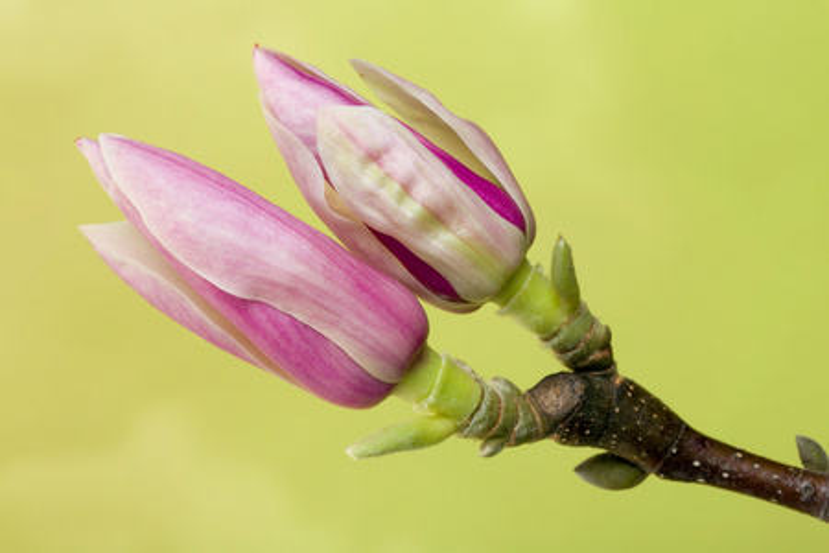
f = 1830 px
- Camera distance of the green stem at (531, 301)? Reply in plain English.
- The green stem at (531, 301) sits about 9.6 in away.
- Camera distance of the spot at pixel (384, 212)? Reply in plain English.
- The spot at pixel (384, 212) sits about 9.0 in away.
- Camera distance of the small side bud at (404, 437)? Reply in plain English.
- The small side bud at (404, 437) sits about 9.2 in away.
- Camera distance of the spot at pixel (452, 209)? Reply in plain English.
- The spot at pixel (452, 209) sits about 9.1 in away.
